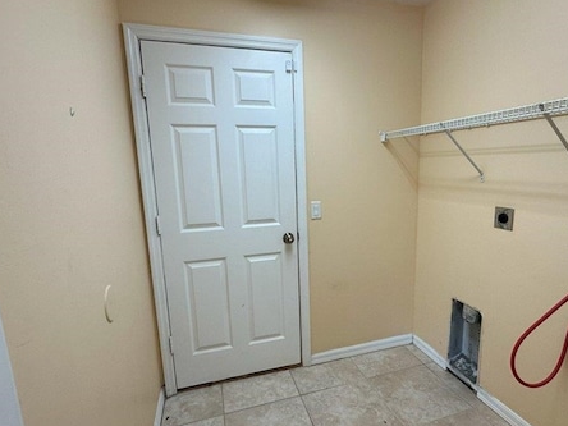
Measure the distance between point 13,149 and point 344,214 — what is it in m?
1.81

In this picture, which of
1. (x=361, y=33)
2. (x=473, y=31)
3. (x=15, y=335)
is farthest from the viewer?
(x=361, y=33)

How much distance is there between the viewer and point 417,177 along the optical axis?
2.34 meters

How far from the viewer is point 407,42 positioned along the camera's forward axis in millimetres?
2206

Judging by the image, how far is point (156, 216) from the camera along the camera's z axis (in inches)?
78.8

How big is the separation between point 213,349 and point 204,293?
391 millimetres

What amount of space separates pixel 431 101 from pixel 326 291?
1.48 m

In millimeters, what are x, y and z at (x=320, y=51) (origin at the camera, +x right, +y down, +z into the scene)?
(241, -1000, 2084)

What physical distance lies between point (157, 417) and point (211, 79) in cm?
193

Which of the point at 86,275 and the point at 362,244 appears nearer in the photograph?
the point at 86,275

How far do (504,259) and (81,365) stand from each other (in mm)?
1881

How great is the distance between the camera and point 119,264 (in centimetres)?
144

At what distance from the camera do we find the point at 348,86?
2.15 metres

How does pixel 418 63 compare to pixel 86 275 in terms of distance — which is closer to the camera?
pixel 86 275

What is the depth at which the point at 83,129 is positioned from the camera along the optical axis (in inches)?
46.5

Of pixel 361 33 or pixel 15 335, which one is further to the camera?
pixel 361 33

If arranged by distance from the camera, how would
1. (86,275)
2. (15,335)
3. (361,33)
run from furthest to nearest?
(361,33)
(86,275)
(15,335)

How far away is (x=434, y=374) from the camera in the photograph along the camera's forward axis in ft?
6.95

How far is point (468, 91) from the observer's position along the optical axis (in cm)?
185

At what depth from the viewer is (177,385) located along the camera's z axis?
7.08ft

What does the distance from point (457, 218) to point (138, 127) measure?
6.36 feet

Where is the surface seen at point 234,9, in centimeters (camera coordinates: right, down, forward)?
(-26, -115, 195)

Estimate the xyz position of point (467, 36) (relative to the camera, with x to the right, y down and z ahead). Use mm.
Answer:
(1066, -1015, 1844)
